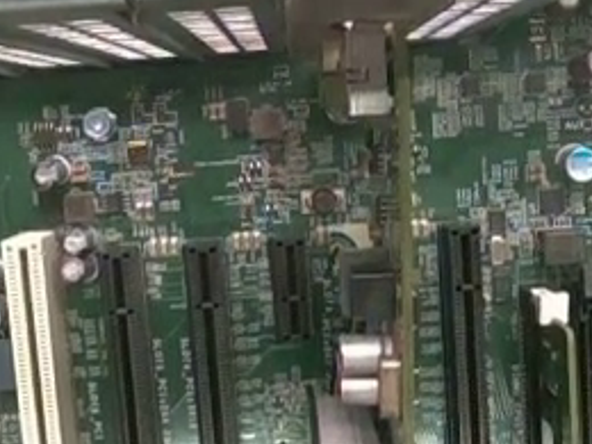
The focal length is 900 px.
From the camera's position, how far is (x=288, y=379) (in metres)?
0.223

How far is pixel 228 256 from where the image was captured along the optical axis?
0.220m

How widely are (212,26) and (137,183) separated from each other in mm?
82

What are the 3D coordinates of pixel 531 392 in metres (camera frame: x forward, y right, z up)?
(0.219, 0.058, -0.042)

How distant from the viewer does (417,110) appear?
0.216 m

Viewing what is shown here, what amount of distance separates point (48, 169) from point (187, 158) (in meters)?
0.033

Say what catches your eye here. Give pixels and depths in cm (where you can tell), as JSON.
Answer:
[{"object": "green motherboard", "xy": [267, 219], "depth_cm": 21.9}, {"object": "gpu", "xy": [365, 431]}]

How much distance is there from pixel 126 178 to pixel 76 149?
0.046ft

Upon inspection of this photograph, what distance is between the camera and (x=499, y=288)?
0.220 m

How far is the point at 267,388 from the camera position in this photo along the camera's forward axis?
22.4 centimetres

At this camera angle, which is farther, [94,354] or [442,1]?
[94,354]

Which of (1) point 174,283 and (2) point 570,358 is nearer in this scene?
(2) point 570,358

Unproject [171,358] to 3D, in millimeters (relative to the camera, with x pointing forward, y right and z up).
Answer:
(223, -31, -34)

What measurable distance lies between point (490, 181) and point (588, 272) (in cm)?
3.2

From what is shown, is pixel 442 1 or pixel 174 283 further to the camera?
pixel 174 283

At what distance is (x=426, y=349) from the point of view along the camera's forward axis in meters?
0.221

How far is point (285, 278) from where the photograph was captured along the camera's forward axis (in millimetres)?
212

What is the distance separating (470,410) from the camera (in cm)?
21.9
